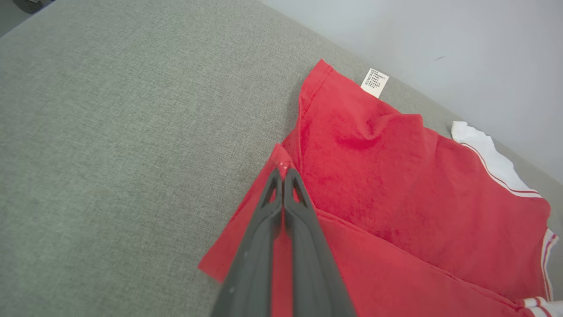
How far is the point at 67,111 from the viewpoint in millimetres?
153

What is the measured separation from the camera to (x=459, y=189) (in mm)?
232

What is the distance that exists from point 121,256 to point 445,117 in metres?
0.420

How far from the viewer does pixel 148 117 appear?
16.6cm

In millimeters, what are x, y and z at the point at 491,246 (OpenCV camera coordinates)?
(225, 100, 216)

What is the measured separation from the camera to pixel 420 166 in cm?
20.9

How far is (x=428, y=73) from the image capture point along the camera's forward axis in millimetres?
475

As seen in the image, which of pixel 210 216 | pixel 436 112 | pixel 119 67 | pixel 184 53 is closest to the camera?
pixel 210 216

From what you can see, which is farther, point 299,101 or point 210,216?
point 299,101

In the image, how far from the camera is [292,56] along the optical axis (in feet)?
0.824

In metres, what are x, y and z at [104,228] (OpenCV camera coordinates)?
(-0.110, 0.048, 0.131)

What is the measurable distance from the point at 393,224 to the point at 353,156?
0.068m

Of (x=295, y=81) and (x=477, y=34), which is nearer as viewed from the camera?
(x=295, y=81)

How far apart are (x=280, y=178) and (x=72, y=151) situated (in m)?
0.151

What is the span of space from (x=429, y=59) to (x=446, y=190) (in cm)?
35.8

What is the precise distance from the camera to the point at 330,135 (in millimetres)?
200

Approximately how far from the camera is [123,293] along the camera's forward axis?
0.122 meters

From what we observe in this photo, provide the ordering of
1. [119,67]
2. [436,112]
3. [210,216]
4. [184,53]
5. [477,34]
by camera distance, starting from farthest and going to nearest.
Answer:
[477,34], [436,112], [184,53], [119,67], [210,216]

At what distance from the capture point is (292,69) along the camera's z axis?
0.239 meters

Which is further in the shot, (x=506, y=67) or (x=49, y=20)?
(x=506, y=67)

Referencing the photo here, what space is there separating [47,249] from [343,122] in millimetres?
232

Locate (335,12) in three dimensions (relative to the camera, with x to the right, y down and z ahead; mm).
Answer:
(109, -279, 420)

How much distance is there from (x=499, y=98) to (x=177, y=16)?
2.189 feet
